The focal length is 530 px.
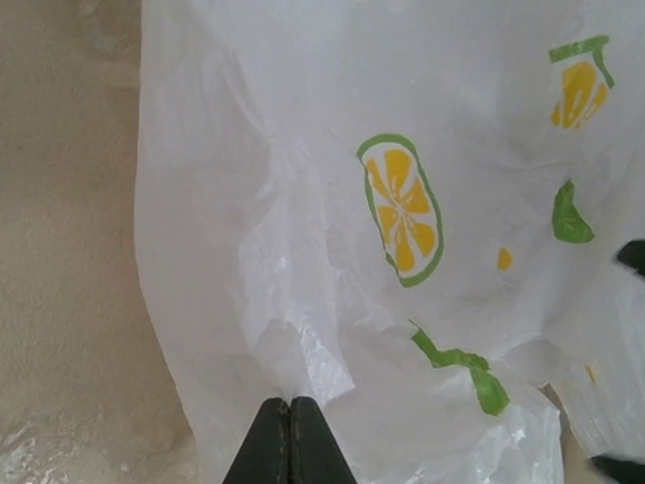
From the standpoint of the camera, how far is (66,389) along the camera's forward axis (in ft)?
0.56

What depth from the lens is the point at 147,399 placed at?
18.7 centimetres

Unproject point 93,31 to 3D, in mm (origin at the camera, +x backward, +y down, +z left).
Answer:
(-176, -74, 80)

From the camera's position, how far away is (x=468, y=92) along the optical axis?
0.907 feet

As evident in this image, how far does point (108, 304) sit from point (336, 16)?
15.5 centimetres

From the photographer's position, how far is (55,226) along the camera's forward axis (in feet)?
0.55

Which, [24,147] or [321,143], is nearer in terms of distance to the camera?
[24,147]

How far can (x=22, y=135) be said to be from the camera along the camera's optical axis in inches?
6.39

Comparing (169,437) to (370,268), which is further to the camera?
(370,268)

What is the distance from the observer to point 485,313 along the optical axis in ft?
0.96

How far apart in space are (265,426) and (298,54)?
0.576ft

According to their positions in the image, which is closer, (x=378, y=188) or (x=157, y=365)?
(x=157, y=365)

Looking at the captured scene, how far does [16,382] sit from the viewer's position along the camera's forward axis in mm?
160

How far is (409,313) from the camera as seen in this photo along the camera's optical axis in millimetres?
261

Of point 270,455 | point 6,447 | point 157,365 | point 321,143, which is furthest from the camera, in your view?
point 321,143

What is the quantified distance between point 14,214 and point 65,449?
8.0 centimetres

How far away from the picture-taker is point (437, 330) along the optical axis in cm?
27.6

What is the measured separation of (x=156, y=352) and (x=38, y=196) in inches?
2.71

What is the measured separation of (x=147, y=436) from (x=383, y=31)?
0.669 ft

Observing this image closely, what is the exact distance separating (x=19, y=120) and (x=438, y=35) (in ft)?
0.65

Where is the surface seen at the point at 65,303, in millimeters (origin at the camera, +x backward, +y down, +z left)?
(-170, 21, 87)

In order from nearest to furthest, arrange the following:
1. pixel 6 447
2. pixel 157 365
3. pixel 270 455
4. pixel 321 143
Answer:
pixel 270 455
pixel 6 447
pixel 157 365
pixel 321 143

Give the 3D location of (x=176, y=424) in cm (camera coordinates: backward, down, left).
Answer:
(-19.4, 6.9, 5.5)
